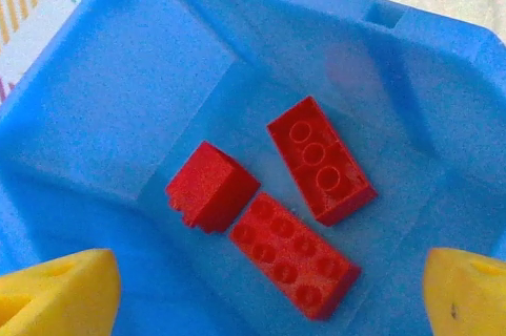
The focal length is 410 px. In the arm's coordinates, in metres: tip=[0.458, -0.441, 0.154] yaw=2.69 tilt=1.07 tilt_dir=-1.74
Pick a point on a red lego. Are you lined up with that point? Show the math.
Red lego: pixel (331, 183)
Going straight down, the gripper lands at: (396, 318)
Error right in the image ≈ -0.018 m
Error up in the image ≈ 0.064 m
Image right, in the arm's axes = (cos(yaw), sin(yaw)) = (cos(2.69), sin(2.69)) = (-0.900, 0.436)
Image up, in the arm's axes = (-sin(yaw), cos(yaw)) = (-0.436, -0.900)
Move = error right × image right + error up × image up = -0.018 × (-0.900, 0.436) + 0.064 × (-0.436, -0.900) = (-0.012, -0.065) m
New position = tip + move = (0.458, -0.441) + (-0.012, -0.065) = (0.446, -0.506) m
Distance to move = √((-0.012)² + (-0.065)²) = 0.066 m
Lined up (within 0.02 m)? 0.066 ≥ 0.02, so no
